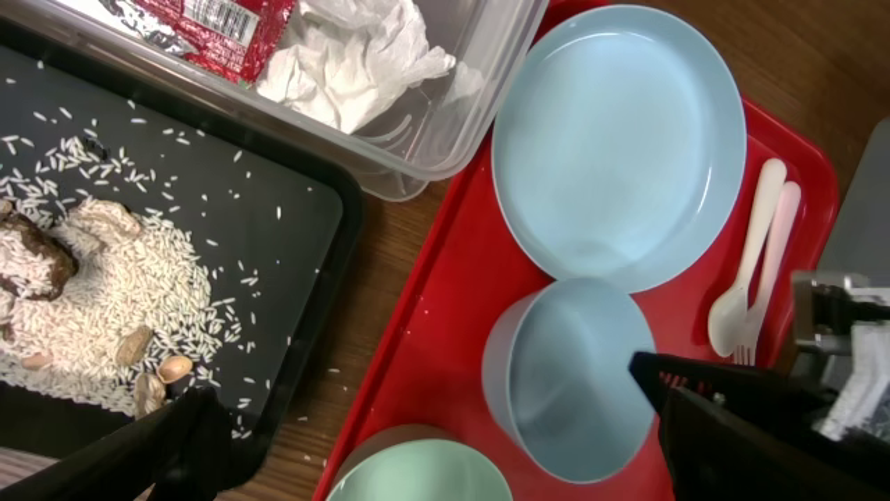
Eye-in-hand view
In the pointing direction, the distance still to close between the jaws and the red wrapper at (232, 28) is 7 in.
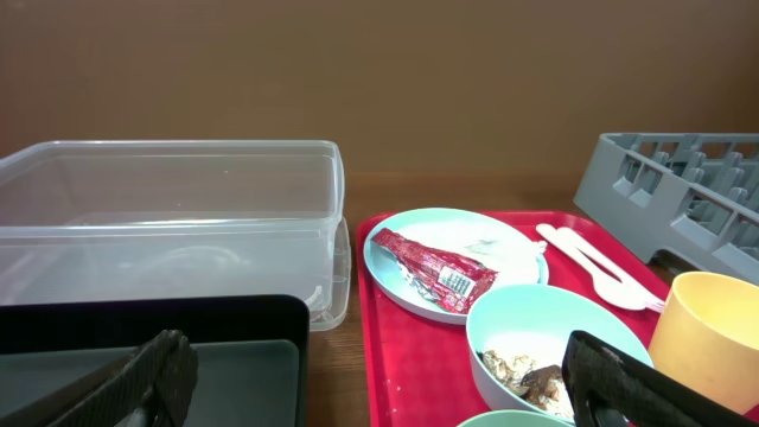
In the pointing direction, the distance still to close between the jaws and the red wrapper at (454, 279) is 9 in.
